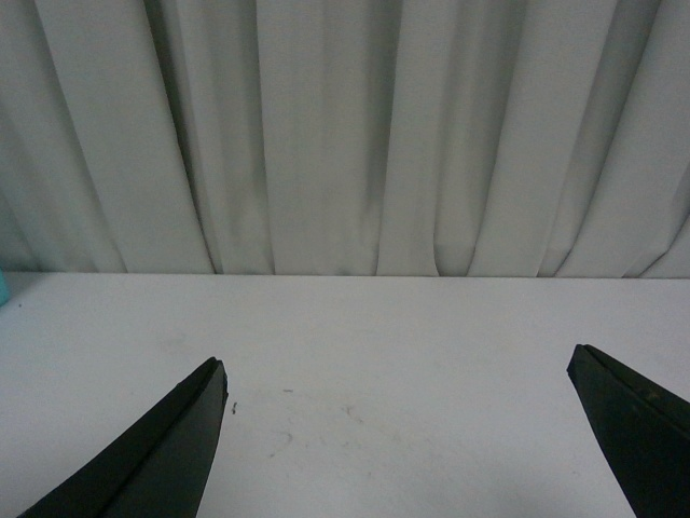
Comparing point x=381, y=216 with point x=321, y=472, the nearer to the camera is point x=321, y=472.
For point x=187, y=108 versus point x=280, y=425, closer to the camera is point x=280, y=425.
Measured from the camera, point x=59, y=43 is 0.442m away.
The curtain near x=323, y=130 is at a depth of 0.491m.
